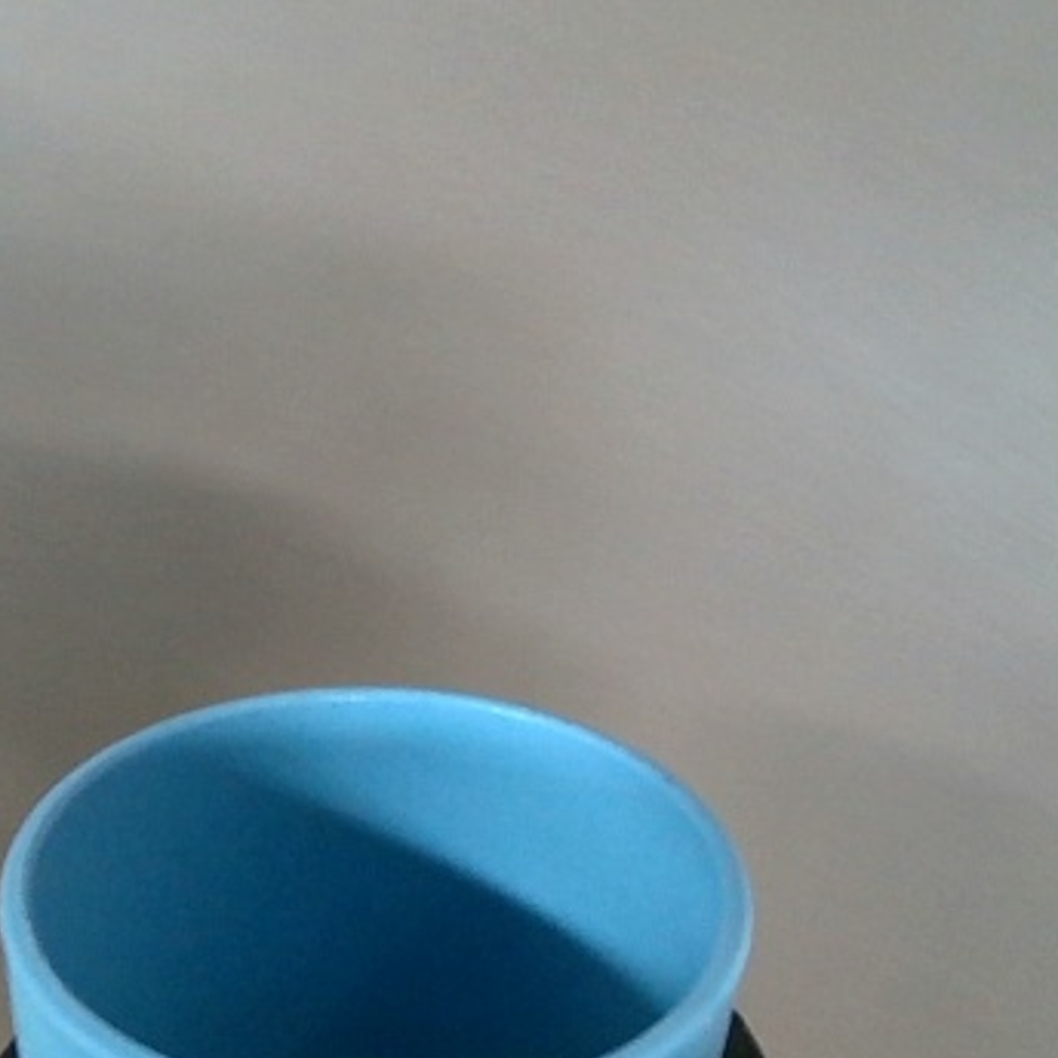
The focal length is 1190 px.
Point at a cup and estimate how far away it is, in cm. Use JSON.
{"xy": [376, 964], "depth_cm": 16.1}
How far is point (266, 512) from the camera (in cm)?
28.9
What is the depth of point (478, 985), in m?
0.16
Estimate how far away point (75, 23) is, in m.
0.27
